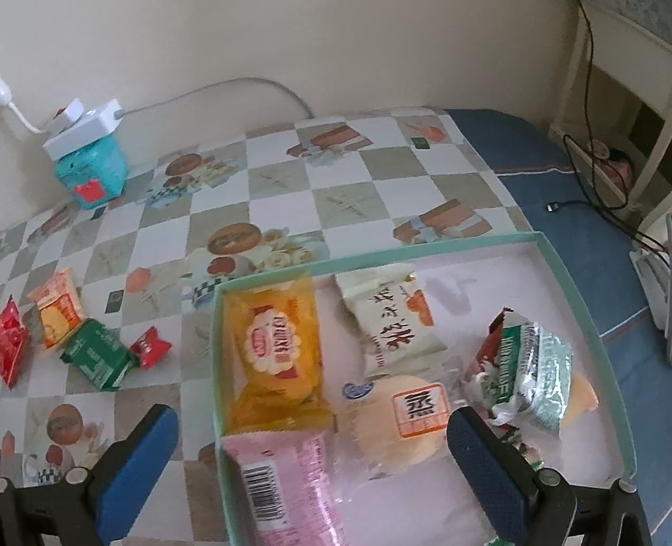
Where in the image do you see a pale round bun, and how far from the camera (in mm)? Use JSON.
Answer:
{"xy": [405, 426], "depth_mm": 154}

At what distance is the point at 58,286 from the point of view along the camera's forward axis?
0.24 metres

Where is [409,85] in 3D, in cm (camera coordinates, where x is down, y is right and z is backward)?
(-28.3, 11.3, -41.9)

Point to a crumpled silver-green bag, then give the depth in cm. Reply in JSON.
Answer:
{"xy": [531, 362], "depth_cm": 16.3}

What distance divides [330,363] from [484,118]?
1.503ft

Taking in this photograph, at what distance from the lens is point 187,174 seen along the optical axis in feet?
1.22

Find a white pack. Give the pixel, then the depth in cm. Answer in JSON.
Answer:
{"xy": [391, 325], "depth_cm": 21.9}

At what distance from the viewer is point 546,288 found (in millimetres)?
258

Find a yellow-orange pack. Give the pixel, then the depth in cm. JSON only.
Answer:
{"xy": [273, 347], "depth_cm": 18.6}

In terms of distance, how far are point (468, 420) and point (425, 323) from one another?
132mm

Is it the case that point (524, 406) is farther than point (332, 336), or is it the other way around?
point (332, 336)

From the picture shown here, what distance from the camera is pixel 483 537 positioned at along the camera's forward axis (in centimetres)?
14.6

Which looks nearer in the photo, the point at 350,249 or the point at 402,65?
the point at 350,249

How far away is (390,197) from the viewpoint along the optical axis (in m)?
0.33

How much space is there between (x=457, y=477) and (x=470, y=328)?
114mm

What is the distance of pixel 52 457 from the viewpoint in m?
0.17

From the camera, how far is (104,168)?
0.32 metres

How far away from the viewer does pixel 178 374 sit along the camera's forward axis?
0.728 ft

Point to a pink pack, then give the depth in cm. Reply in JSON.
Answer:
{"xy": [299, 499], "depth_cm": 14.0}

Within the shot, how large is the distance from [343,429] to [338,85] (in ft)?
1.39

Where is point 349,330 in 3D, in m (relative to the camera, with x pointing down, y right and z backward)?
(0.043, 0.010, -0.239)

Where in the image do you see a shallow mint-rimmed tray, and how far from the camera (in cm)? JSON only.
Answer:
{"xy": [568, 278], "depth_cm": 23.4}
